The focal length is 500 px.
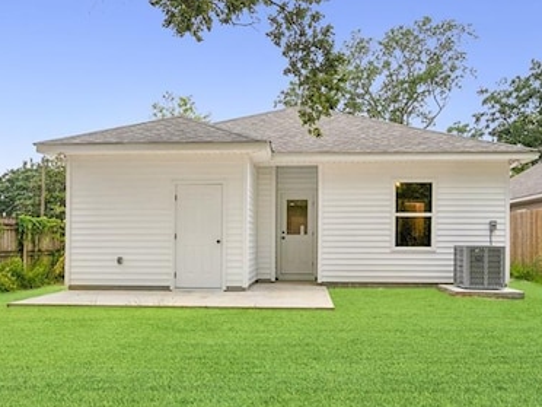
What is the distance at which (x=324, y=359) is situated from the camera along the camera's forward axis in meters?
4.31

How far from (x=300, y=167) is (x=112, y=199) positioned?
3977 mm

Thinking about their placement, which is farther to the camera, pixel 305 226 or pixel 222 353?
pixel 305 226

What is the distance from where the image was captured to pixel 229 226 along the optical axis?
8986 millimetres

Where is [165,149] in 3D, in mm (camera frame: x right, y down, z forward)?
(-1785, -908, 8589)

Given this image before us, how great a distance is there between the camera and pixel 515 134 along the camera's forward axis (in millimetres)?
28801

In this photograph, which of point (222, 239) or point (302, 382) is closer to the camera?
point (302, 382)

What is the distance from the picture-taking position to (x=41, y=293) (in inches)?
377

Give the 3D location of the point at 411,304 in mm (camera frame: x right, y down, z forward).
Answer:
(2123, 1519, 7545)

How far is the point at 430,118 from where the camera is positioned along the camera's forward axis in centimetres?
2644

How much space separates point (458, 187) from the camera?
10063 millimetres

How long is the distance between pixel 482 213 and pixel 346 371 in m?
7.18

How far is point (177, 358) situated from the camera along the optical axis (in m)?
4.38

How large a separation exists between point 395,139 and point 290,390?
800 cm

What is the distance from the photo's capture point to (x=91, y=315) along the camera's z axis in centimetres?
659

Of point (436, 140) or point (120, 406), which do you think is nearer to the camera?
point (120, 406)

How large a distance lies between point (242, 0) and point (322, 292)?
5.19 metres

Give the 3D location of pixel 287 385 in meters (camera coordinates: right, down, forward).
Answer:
(0.12, 1.30, 3.57)

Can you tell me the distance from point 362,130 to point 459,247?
3578 millimetres

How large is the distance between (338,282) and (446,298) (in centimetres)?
248

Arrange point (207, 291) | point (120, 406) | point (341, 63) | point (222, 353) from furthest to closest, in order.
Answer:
point (207, 291)
point (341, 63)
point (222, 353)
point (120, 406)

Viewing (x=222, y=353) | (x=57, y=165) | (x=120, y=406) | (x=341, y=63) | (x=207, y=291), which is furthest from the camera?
(x=57, y=165)

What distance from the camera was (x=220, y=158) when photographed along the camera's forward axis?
9.03m
